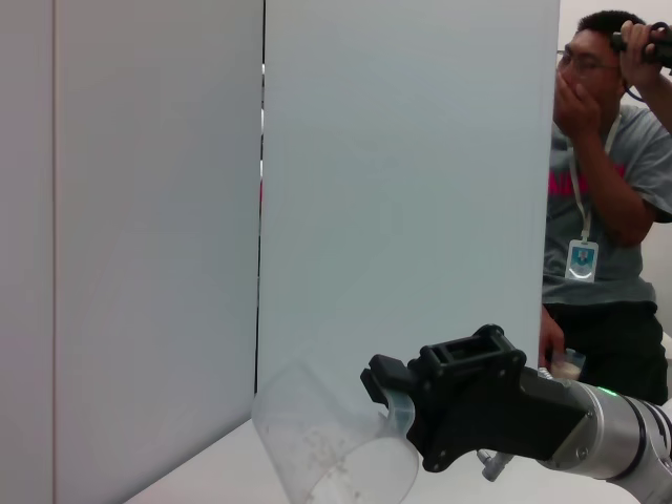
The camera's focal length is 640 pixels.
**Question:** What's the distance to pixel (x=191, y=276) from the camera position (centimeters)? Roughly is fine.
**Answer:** 76 centimeters

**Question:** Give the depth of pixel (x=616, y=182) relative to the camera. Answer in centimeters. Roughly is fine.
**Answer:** 128 centimeters

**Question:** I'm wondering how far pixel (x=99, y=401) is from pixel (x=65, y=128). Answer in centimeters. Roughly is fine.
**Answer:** 26 centimeters

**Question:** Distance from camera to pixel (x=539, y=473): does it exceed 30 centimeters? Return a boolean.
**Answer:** true

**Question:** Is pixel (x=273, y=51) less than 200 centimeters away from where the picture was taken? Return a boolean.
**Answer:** true

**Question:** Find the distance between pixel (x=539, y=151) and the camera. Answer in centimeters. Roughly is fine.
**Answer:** 80 centimeters

